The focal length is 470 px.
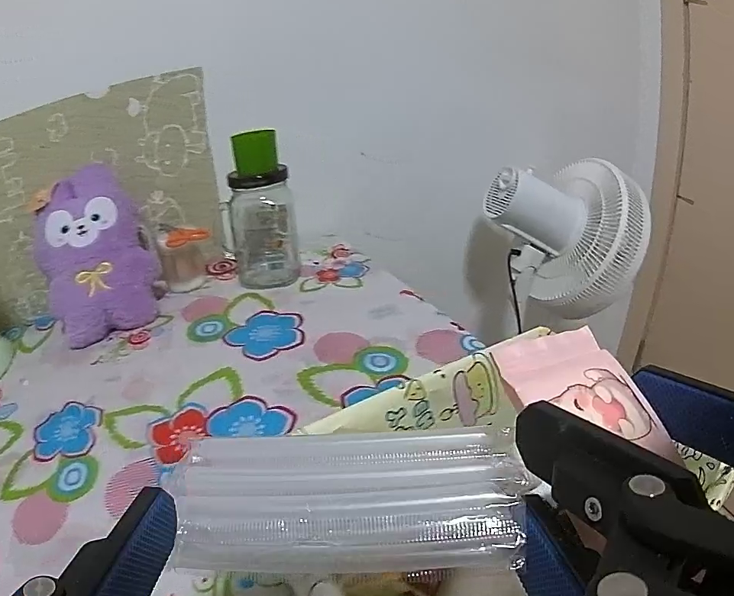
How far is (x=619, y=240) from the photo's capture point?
2.080ft

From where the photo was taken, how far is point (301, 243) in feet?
2.250

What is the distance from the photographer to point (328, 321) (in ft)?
1.595

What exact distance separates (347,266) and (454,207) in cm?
31.3

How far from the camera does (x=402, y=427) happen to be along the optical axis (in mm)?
230

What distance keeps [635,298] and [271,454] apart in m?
1.304

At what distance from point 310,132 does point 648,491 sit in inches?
26.08

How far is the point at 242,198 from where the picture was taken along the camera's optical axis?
0.517 m

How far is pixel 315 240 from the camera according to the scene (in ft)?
2.287

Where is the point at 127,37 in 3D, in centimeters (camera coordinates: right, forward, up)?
(-29.3, 48.1, 34.8)

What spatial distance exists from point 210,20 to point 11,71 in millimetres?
267

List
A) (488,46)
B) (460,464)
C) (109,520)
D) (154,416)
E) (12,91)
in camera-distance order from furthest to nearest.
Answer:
(488,46), (12,91), (154,416), (109,520), (460,464)

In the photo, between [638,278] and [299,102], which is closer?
[299,102]

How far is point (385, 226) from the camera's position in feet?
2.549

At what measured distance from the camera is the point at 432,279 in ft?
2.857

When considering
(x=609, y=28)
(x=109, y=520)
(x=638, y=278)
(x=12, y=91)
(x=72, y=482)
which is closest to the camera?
(x=109, y=520)

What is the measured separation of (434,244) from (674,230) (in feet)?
2.237

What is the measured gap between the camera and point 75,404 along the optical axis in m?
0.375

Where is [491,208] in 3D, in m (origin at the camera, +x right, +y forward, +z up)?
(0.201, 0.738, 0.148)

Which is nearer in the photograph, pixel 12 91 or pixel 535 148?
pixel 12 91

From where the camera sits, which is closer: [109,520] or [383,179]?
[109,520]

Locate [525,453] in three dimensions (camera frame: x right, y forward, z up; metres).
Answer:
(0.041, 0.111, -0.039)

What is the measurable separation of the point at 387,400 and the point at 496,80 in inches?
28.84
